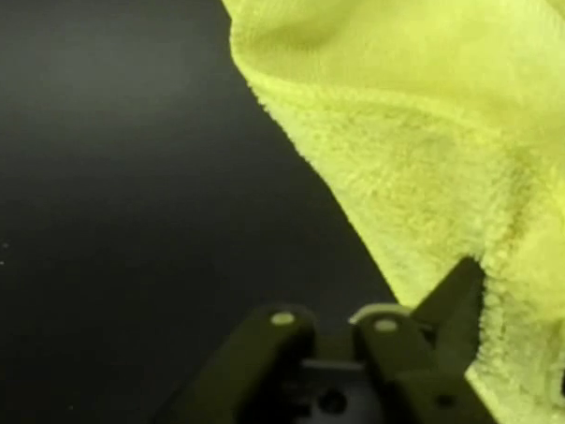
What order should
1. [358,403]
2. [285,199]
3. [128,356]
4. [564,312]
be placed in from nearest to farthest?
[358,403] → [564,312] → [285,199] → [128,356]

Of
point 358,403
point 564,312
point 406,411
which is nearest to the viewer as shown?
point 406,411

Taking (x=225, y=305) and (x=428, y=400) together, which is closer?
(x=428, y=400)

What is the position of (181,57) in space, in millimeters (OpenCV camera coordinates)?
(-35, -55, 249)

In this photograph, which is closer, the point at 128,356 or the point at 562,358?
the point at 562,358

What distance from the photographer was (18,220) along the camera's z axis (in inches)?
11.52

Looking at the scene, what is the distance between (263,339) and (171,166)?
0.510ft

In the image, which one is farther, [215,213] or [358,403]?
[215,213]

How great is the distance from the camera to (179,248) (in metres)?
0.268

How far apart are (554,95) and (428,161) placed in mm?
37

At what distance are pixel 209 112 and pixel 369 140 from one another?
9.4 cm

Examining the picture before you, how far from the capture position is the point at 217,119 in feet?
0.830

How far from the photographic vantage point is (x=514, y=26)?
17.1 cm

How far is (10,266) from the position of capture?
0.300 metres

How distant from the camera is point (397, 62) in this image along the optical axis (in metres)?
0.186

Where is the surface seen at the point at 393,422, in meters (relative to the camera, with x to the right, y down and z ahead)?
(0.016, 0.031, 0.100)

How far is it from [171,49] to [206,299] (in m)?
0.094

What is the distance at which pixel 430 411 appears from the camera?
93 mm

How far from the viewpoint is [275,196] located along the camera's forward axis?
0.812ft

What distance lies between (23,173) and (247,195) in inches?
3.76

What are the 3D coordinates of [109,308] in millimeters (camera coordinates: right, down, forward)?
(-68, 38, 286)

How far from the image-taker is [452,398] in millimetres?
95

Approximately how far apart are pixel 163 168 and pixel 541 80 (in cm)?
14.9
